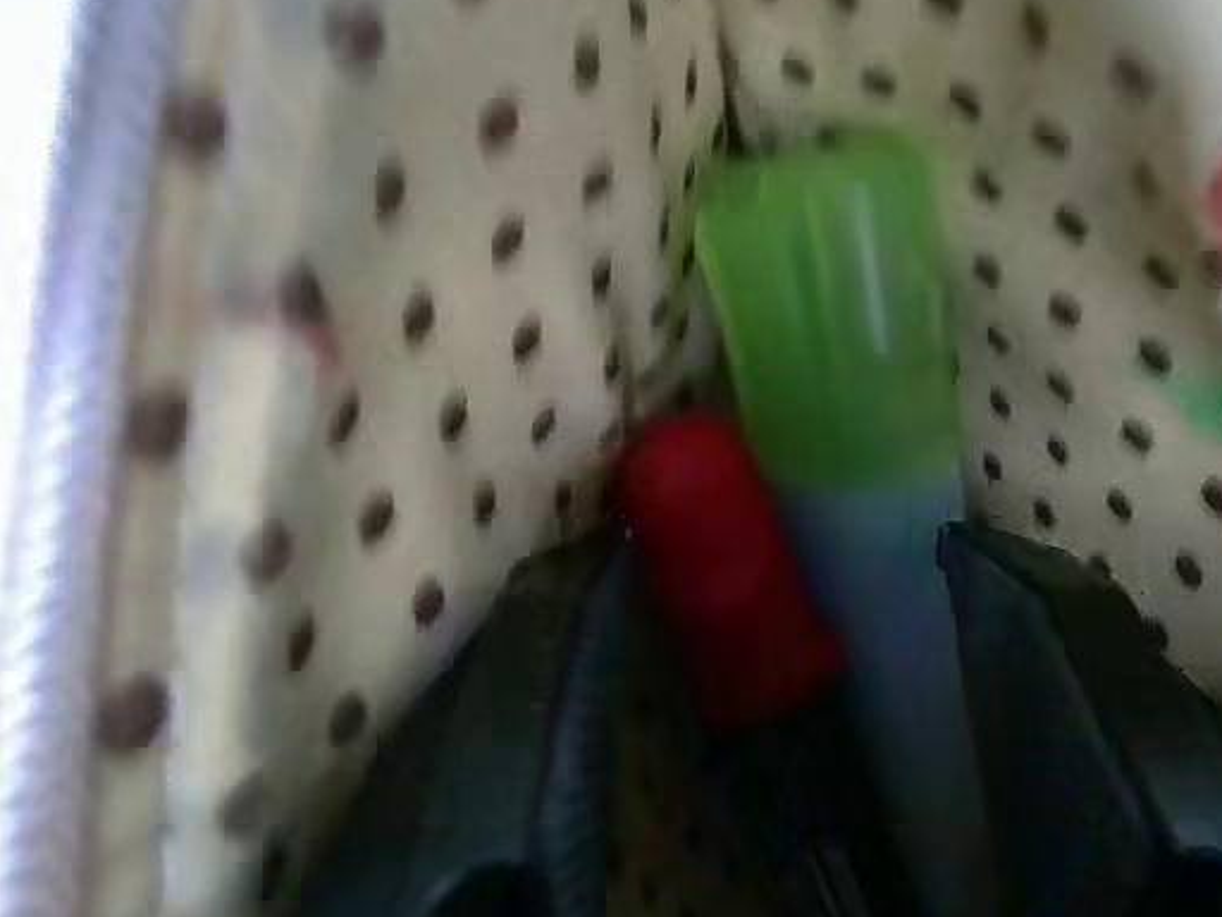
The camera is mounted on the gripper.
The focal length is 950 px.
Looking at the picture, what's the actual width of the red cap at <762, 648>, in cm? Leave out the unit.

1.4

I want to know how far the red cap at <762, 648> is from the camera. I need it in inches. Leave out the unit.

3.9

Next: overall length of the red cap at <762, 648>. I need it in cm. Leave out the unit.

3.4

